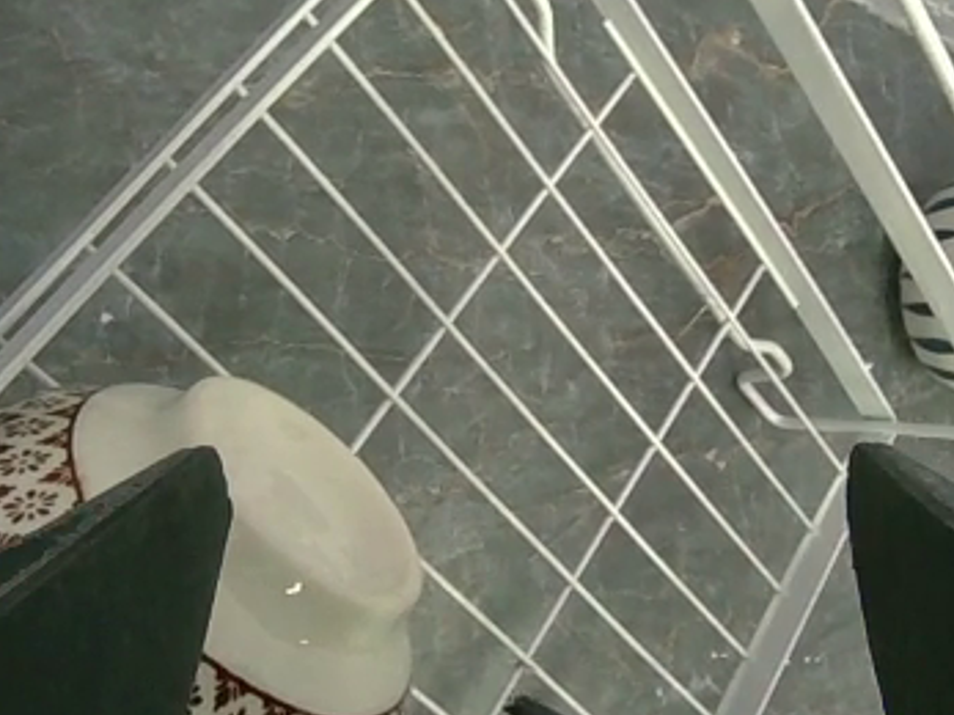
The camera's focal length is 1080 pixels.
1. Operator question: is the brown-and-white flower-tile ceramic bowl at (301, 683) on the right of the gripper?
No
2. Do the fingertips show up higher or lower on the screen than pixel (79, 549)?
Higher
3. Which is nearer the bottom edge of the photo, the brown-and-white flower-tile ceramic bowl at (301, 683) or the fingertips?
The brown-and-white flower-tile ceramic bowl at (301, 683)
